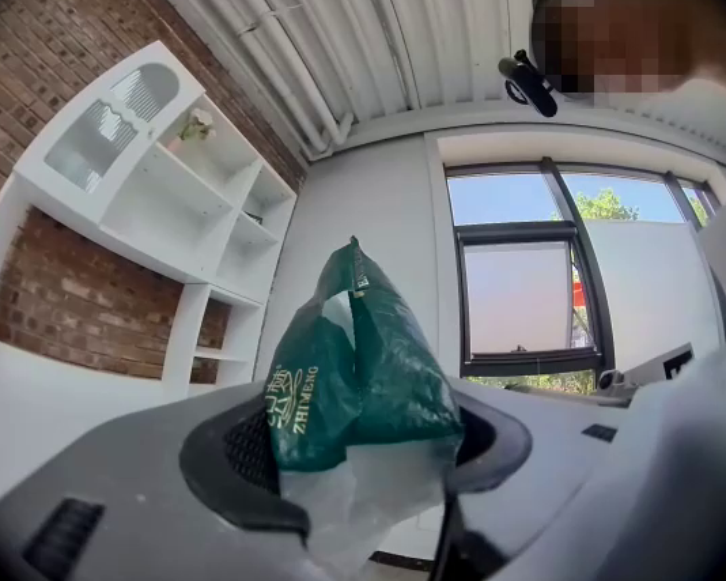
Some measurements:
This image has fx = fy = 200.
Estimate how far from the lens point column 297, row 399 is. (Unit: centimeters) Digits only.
7.3
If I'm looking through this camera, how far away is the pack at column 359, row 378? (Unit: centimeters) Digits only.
8.0
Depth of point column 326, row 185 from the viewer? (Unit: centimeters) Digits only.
155.3
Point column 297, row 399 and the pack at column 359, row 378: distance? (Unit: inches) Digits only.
1.0
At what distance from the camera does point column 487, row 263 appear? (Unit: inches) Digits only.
50.0
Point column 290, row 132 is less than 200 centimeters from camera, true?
yes
